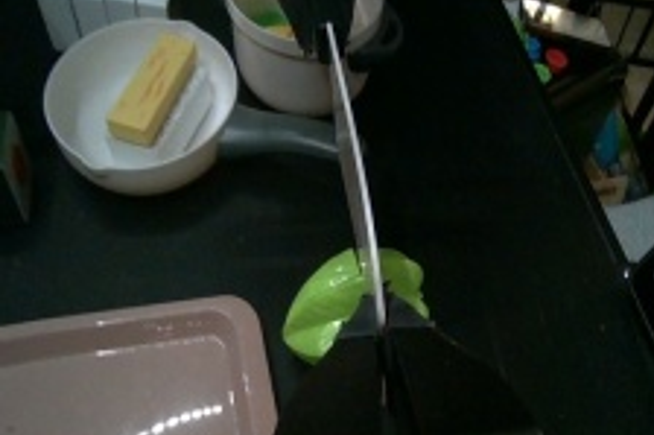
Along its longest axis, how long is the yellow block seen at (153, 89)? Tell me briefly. 7.4 cm, roughly.
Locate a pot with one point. (293, 59)
